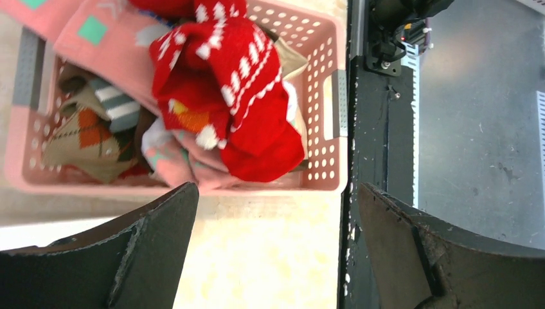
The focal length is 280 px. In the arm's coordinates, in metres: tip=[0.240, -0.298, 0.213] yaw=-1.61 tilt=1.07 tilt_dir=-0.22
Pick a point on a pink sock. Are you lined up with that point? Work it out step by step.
Pink sock: at (107, 37)
Going straight down, the gripper lands at: (237, 195)
Gap right in the picture: about -0.114 m
Gap up in the picture: about 0.123 m
Picture right, in the arm's axes = (cos(yaw), sin(yaw)) = (cos(-1.61), sin(-1.61)) = (-0.039, -0.999)
Picture up, in the arm's axes = (-sin(yaw), cos(yaw)) = (0.999, -0.039)
Move = gap right * picture right + gap up * picture up = -0.114 * (-0.039, -0.999) + 0.123 * (0.999, -0.039) = (0.127, 0.109) m
Goal = tip + move = (0.240, -0.298) + (0.127, 0.109) = (0.367, -0.189) m
Distance to move = sqrt(0.127^2 + 0.109^2) = 0.167 m
Lined up (within 0.02 m)? 0.167 >= 0.02, so no
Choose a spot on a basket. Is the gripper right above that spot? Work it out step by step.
Basket: at (309, 29)
Going straight down, the gripper lands at: (237, 195)
Gap right in the picture: about 0.088 m
Gap up in the picture: about 0.207 m
Picture right, in the arm's axes = (cos(yaw), sin(yaw)) = (cos(-1.61), sin(-1.61)) = (-0.039, -0.999)
Picture up, in the arm's axes = (-sin(yaw), cos(yaw)) = (0.999, -0.039)
Move = gap right * picture right + gap up * picture up = 0.088 * (-0.039, -0.999) + 0.207 * (0.999, -0.039) = (0.203, -0.096) m
Goal = tip + move = (0.240, -0.298) + (0.203, -0.096) = (0.443, -0.394) m
Distance to move = sqrt(0.203^2 + (-0.096)^2) = 0.225 m
Lined up (within 0.02 m)? 0.225 >= 0.02, so no
